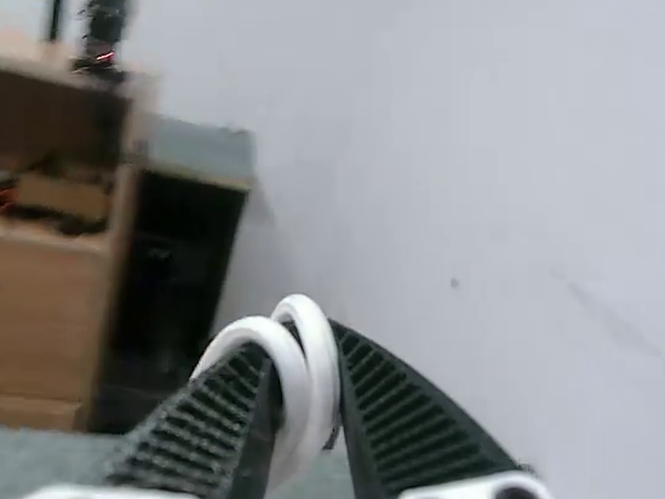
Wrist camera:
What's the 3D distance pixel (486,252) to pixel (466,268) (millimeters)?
53 mm
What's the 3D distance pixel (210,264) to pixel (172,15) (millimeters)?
689 mm
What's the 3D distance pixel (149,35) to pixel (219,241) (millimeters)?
593 mm
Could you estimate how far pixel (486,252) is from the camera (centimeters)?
79.8 cm
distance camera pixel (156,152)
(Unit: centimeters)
138.2 cm
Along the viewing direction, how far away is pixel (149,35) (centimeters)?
152.4 cm
